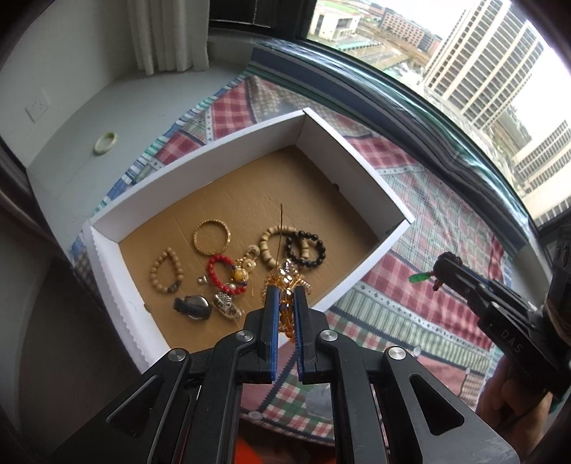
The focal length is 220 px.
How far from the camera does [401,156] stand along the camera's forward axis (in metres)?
0.51

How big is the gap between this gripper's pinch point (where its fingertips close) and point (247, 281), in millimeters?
229

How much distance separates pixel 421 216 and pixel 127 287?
632 millimetres

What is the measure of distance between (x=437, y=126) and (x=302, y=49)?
45.2 cm

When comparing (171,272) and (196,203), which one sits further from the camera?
(196,203)

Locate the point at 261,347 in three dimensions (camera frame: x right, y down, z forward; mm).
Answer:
(-8, 41, 75)

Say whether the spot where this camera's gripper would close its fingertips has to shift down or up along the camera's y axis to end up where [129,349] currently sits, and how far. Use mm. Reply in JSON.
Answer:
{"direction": "down", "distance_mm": 106}

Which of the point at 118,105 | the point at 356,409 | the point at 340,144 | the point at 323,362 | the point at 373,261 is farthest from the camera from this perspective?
the point at 118,105

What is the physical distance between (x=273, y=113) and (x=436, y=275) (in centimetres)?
51.7

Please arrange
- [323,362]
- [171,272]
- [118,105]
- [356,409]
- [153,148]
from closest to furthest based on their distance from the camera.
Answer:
1. [356,409]
2. [323,362]
3. [171,272]
4. [153,148]
5. [118,105]

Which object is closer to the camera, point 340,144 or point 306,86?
point 340,144

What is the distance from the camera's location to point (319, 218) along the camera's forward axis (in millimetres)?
413

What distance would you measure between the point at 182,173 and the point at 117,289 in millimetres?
208

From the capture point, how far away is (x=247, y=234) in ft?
1.24

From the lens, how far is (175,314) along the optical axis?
311 millimetres

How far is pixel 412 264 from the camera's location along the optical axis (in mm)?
416

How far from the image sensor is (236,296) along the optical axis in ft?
1.11

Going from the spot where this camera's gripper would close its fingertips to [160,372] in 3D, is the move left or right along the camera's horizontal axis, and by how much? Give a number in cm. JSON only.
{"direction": "left", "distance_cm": 4.1}

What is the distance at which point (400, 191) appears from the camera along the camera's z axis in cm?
48.4

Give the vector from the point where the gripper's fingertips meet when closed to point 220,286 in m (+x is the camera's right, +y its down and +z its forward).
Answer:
(-0.098, 0.043, 0.194)

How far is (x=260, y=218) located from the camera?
0.39m

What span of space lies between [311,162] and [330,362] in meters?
0.45

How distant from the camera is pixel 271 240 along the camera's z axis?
0.38m

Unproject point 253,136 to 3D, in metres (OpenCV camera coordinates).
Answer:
(-0.054, -0.179, 0.363)

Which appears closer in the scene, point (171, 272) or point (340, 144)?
point (171, 272)

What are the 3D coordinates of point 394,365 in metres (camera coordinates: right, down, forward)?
(0.036, 0.042, 0.056)

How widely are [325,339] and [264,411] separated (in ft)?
1.05
